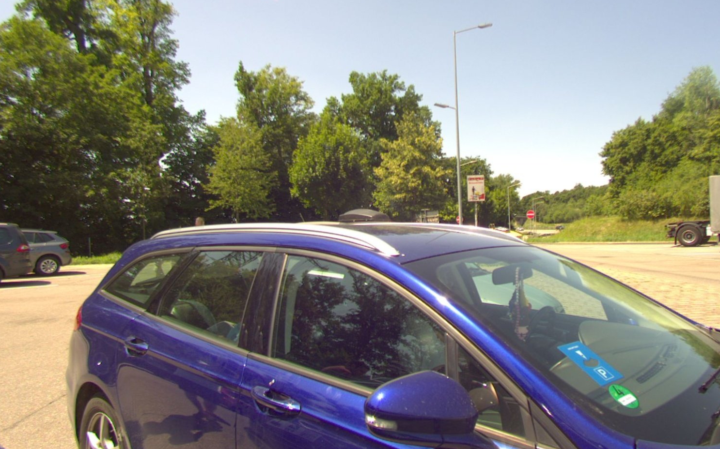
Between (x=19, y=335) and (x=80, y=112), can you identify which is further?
(x=80, y=112)

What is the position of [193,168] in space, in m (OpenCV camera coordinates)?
(-13.64, -4.49, 40.56)

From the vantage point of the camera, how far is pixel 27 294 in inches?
474

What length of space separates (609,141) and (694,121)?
301 inches

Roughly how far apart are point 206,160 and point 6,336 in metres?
35.2

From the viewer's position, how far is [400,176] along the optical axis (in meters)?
23.5

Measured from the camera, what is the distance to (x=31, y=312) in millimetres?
9307

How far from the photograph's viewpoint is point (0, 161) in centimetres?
2574

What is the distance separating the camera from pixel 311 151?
35.3m

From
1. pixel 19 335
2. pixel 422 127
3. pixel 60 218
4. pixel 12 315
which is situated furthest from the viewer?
pixel 60 218

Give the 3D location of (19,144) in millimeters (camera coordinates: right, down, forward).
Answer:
(-17328, -3970, 25602)

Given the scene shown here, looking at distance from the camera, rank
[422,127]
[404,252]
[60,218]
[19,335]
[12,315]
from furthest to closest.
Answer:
1. [60,218]
2. [422,127]
3. [12,315]
4. [19,335]
5. [404,252]

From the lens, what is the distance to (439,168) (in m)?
23.0

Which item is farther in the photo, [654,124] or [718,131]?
[654,124]

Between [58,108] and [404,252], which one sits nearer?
[404,252]

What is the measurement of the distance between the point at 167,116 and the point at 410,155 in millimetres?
22429

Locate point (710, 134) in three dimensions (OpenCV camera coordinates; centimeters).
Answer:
(2732, -684, 3623)

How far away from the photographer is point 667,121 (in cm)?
4728

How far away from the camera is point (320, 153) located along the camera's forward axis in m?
35.4

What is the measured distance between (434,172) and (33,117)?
22759 mm

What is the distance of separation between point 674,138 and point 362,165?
108ft

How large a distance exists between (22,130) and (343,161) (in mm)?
18679

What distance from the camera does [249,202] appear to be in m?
33.0
